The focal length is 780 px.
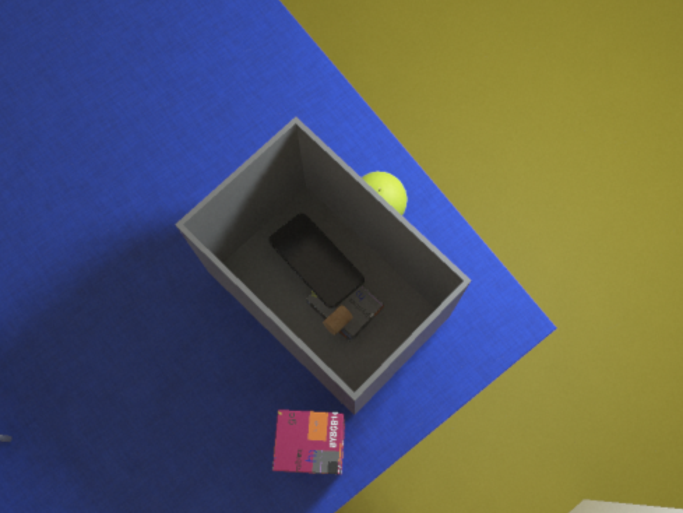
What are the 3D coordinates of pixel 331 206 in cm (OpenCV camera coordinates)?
(-1.4, -7.4, 116.4)

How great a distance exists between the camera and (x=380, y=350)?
1.125 m

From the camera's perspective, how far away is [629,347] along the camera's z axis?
1815mm

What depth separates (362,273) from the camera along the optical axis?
3.797 ft

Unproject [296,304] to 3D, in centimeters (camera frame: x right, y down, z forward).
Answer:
(-6.5, 7.0, 114.6)

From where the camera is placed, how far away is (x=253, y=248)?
46.07 inches

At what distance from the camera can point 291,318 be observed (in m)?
1.140

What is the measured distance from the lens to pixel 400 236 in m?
1.003

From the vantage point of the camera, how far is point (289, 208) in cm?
118.6

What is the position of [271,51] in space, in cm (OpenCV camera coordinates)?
(-10.9, -32.3, 126.2)

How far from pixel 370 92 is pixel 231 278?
1177 mm

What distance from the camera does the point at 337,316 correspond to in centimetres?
108.4

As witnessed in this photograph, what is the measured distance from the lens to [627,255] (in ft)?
6.163
